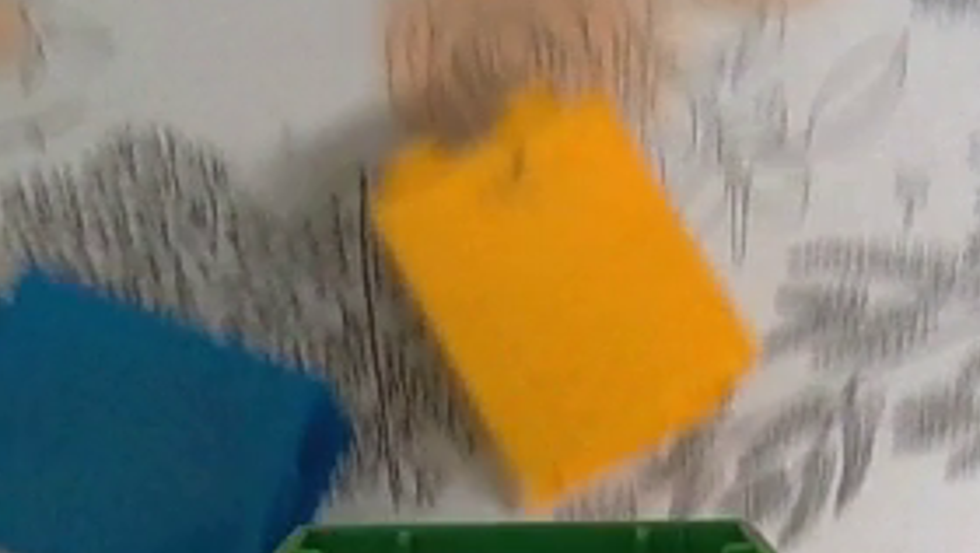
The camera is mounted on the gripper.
If the robot turned its wrist camera as little as possible so that the blue lego at column 120, row 449 ended up dead centre, would it turn left or right? Format: JSON
=> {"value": "left"}
If a laser pointer's dot moved from the blue lego at column 120, row 449 to the orange lego at column 565, row 288 on a screen displaying this picture, would it travel left or right? Format: JSON
=> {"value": "right"}
